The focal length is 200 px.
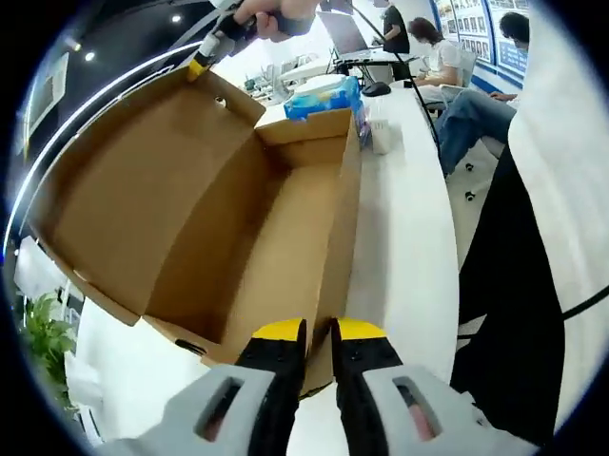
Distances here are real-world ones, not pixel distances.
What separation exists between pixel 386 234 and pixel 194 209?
8.15 inches

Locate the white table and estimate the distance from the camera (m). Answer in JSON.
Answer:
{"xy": [404, 238], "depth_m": 0.198}

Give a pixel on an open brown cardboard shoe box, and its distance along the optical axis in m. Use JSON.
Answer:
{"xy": [285, 247], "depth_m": 0.229}

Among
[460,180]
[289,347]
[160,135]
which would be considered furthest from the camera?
[460,180]

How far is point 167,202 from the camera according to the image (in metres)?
0.16

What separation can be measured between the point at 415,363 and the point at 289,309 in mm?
127

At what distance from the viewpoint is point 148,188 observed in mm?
145

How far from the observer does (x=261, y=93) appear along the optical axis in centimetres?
297.2

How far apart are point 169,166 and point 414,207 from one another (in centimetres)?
28.2

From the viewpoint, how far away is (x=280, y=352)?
0.07 m

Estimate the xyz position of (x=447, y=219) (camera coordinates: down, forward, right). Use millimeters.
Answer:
(-14, 193, 150)

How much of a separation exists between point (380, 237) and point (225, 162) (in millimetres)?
205

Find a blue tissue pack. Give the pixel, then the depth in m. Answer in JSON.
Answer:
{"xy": [325, 95], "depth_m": 0.235}

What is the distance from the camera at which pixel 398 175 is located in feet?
0.84

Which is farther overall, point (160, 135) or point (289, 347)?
point (160, 135)

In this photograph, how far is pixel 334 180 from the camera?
274 mm

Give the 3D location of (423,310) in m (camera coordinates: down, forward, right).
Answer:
(0.069, 0.150, 0.096)

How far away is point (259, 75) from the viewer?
314.4 centimetres

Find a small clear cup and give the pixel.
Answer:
(382, 135)

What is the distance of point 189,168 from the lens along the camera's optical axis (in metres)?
0.19

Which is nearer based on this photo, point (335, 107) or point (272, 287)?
point (272, 287)

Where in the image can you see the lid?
(142,191)
